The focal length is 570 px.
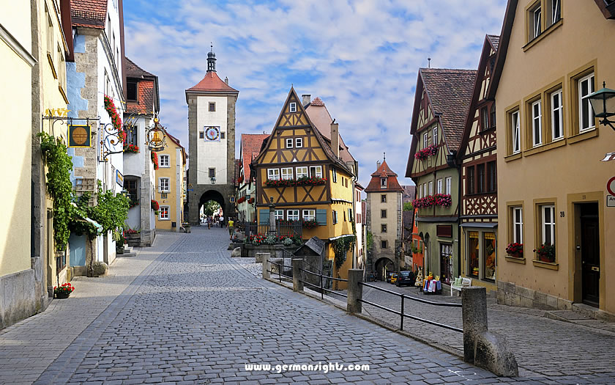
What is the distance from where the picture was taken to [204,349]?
776cm

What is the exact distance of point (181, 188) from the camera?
5322 centimetres

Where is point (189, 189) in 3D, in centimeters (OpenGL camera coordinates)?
(-1289, 32, -6206)

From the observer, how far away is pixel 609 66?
434 inches

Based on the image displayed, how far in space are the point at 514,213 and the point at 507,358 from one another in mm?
11235

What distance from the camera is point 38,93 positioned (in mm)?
10992

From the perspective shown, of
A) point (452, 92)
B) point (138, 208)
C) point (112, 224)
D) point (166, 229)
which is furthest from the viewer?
point (166, 229)

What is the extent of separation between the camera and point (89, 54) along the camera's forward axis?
19.2m

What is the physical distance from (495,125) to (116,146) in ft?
53.8

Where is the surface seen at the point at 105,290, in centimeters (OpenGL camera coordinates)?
(-548, -265, -1538)

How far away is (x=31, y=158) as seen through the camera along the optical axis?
1072cm

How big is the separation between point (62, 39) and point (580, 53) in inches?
506

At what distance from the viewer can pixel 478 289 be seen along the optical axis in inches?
260

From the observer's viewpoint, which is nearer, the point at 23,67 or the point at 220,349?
the point at 220,349

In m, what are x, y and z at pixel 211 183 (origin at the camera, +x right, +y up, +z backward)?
(-10.62, 0.98, -62.84)

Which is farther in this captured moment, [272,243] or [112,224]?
[272,243]

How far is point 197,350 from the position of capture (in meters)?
7.67

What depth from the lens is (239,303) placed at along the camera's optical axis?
12.6 metres

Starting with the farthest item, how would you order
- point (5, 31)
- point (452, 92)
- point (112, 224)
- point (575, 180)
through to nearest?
point (452, 92), point (112, 224), point (575, 180), point (5, 31)

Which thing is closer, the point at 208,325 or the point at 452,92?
the point at 208,325

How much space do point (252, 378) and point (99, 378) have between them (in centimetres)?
170

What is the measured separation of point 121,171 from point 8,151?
19118 mm

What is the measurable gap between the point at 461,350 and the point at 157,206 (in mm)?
34020
